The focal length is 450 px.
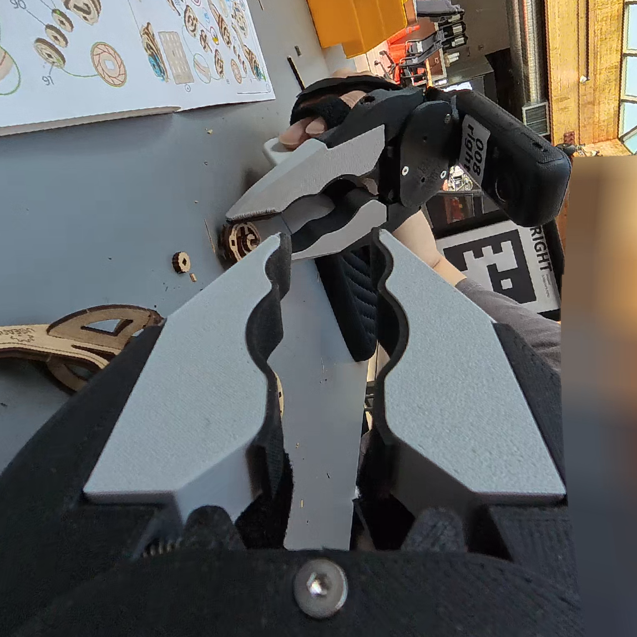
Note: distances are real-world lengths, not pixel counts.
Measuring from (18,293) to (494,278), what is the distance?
35.26 inches

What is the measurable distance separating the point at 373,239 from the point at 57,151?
4.38 inches

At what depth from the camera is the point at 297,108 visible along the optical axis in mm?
286

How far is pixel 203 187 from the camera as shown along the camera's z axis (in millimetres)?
232

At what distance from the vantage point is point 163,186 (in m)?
0.20

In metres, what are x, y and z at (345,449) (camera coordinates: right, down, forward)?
(0.025, 0.106, 0.390)

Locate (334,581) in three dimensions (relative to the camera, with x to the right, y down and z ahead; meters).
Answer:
(0.002, 0.030, 0.055)

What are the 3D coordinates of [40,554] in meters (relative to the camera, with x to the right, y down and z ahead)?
(-0.035, 0.029, 0.062)

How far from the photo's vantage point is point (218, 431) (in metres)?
0.07

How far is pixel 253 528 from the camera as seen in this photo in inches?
9.26

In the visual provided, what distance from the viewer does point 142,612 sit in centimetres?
5.3

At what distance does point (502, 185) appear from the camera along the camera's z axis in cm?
25.3

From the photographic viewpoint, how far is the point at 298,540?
28.8 cm

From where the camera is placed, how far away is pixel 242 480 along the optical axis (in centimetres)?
7.5
